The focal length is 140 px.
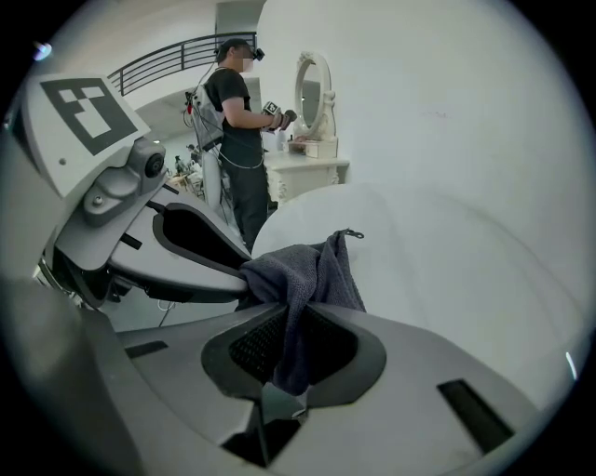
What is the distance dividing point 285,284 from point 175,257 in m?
0.080

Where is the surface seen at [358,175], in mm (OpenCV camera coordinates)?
(330, -333, 709)

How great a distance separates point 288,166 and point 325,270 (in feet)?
2.159

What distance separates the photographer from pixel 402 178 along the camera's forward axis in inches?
18.73

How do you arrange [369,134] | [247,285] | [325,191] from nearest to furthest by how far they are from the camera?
[247,285] → [325,191] → [369,134]

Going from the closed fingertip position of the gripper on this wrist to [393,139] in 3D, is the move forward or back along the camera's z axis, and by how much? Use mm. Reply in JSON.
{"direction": "forward", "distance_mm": 343}

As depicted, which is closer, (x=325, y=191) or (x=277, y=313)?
(x=277, y=313)

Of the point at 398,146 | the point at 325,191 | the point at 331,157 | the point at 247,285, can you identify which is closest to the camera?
the point at 247,285

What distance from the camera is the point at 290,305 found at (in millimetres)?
100

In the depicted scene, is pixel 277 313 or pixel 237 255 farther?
pixel 237 255

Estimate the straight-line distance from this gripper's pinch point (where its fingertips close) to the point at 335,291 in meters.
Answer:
0.040

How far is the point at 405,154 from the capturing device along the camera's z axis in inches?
16.82

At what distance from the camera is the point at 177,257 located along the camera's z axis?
2.81 inches

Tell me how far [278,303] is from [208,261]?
0.201 ft

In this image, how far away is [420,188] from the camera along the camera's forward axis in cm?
41.7

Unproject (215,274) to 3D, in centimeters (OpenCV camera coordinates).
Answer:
(-5.9, 2.8, 8.9)

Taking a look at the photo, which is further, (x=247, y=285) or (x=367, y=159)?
(x=367, y=159)

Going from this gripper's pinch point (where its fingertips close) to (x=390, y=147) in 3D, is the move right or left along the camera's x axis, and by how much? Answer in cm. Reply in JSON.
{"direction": "right", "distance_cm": 39.8}

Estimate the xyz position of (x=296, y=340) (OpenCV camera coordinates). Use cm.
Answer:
(-0.1, 8.5, 9.8)

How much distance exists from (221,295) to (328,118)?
101.5cm

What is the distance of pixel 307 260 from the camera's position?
0.117 m

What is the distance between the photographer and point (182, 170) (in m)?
2.740

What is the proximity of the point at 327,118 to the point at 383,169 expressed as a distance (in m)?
0.503

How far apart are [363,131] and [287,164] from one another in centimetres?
42.5

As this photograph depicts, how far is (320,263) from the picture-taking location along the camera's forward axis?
0.119 metres

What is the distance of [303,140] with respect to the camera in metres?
0.957

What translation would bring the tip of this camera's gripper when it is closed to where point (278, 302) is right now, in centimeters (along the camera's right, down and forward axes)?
(-0.8, 0.0, -0.3)
